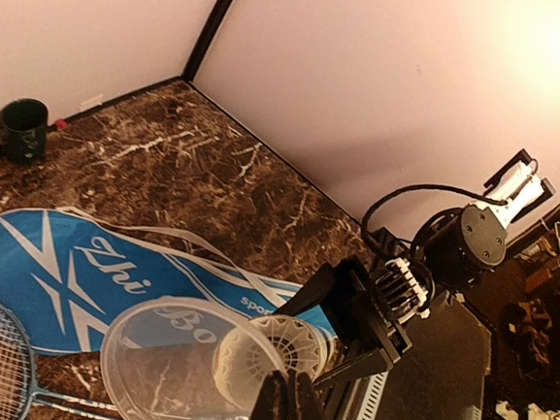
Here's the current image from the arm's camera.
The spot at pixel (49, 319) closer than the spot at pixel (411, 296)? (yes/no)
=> no
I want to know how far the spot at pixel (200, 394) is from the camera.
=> 10.3 centimetres, roughly.
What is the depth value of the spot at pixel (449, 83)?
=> Depth: 65.5 centimetres.
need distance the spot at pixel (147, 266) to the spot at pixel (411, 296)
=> Straight line: 40.4 centimetres.
